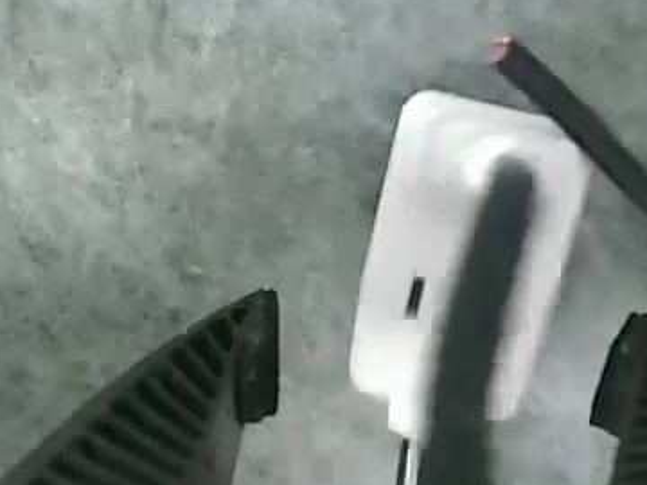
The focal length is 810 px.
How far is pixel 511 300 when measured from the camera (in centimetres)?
14.4

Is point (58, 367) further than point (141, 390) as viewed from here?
Yes

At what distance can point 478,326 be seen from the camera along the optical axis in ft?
0.481

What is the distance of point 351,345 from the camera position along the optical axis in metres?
0.152

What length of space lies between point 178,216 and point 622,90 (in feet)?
0.271

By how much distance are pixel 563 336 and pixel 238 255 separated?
0.061m

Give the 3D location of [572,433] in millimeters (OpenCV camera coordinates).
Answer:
(45, 34, 148)

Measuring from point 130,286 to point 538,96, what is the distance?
0.084 meters

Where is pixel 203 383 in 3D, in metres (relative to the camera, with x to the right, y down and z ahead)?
(-0.016, 0.019, 0.111)

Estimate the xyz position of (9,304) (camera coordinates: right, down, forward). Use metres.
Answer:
(-0.062, 0.012, 0.164)

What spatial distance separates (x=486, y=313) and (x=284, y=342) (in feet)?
0.125

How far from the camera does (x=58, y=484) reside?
0.090 metres

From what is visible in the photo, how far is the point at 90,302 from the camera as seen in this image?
161 millimetres

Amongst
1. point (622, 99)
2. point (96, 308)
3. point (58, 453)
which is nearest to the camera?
point (58, 453)

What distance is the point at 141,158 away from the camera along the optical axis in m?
0.153

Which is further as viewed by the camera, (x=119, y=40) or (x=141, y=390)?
(x=119, y=40)

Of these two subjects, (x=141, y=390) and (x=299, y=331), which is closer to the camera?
(x=141, y=390)

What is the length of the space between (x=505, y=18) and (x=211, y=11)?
5.2cm

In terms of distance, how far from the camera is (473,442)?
152mm

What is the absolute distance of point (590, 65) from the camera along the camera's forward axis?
13.4cm

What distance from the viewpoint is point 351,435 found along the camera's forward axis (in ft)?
0.512

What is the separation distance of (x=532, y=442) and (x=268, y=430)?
0.050 meters

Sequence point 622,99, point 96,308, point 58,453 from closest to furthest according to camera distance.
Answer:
1. point 58,453
2. point 622,99
3. point 96,308
